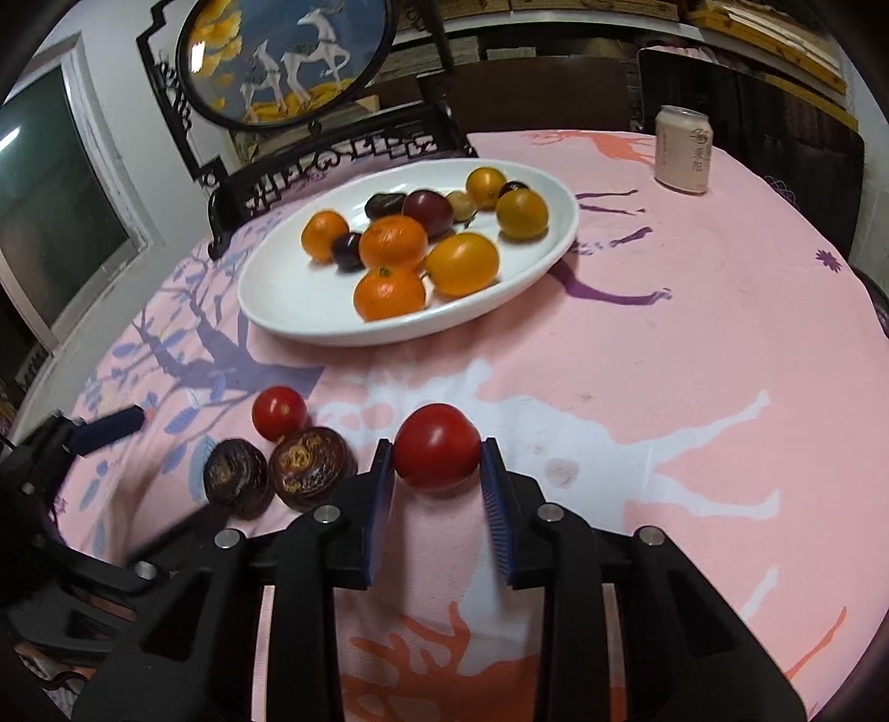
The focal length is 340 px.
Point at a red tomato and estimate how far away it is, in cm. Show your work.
Position in the image: (438, 447)
Edge pixels: (402, 479), (469, 421)
Size in the image = sqrt((469 - 402)**2 + (479 - 421)**2) = 89 px
Actual size ~ 3.2 cm
Depth = focal length * actual size / size in the image = 340 * 3.2 / 89 = 12.2 cm
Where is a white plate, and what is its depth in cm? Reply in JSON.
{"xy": [534, 267], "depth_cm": 15.5}
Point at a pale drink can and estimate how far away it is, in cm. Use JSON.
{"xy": [682, 149], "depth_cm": 22.2}
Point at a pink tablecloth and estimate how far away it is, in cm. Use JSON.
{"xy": [695, 345], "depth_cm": 14.3}
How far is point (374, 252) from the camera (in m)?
0.206
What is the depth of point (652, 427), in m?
0.125
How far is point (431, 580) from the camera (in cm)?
10.7
